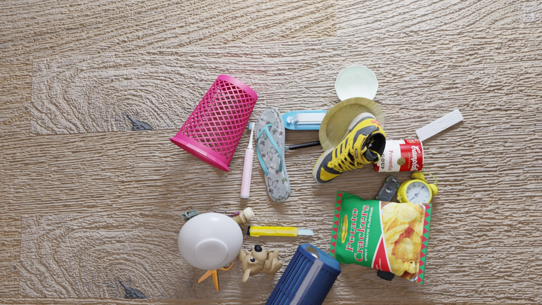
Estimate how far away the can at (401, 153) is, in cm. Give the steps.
Opposite edges: (373, 164), (423, 162)
True span across the view: about 13.3 cm
Apparent span = sqrt((423 - 373)^2 + (164 - 162)^2) = 50 px
Focal length: about 390 px
Distance = focal length * true span / apparent span = 390 * 13.3 / 50 = 103.7 cm
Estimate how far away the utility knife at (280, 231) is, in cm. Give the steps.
Opposite edges: (247, 231), (313, 231)
True span across the view: about 18.5 cm
Apparent span = 313 - 247 = 66 px
Distance = focal length * true span / apparent span = 390 * 18.5 / 66 = 109.3 cm
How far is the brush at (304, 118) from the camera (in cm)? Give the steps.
Opposite edges: (281, 116), (325, 115)
True span across the view: about 12.3 cm
Apparent span = sqrt((325 - 281)^2 + (116 - 115)^2) = 44 px
Distance = focal length * true span / apparent span = 390 * 12.3 / 44 = 109.0 cm
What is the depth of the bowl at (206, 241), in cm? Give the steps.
Opposite edges: (177, 241), (242, 241)
True span across the view: about 17.5 cm
Apparent span = 242 - 177 = 65 px
Distance = focal length * true span / apparent span = 390 * 17.5 / 65 = 105.0 cm
